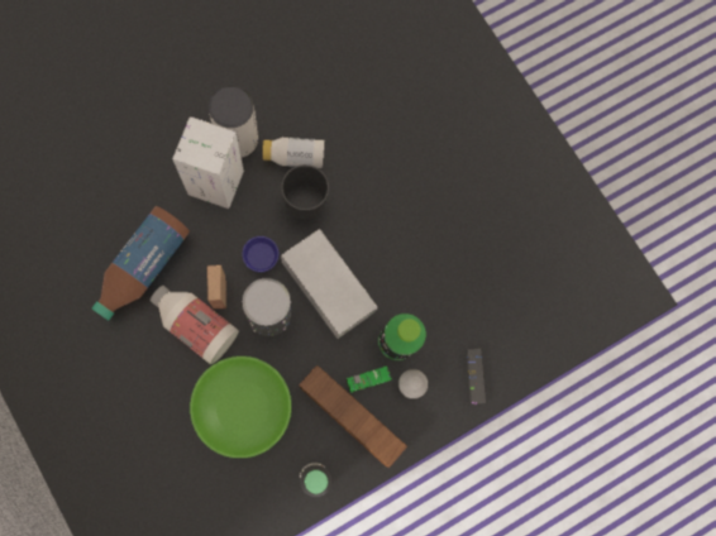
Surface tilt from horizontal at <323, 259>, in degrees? 0
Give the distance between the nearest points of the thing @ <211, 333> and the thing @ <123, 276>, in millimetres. 19
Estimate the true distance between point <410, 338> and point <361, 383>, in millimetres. 132
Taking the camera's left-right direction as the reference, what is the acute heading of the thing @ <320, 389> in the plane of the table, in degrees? 41
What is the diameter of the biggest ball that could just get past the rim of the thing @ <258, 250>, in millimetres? 53
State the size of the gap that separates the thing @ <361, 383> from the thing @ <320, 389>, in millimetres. 7
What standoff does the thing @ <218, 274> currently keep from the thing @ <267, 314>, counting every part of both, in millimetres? 35
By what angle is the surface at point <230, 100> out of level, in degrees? 0
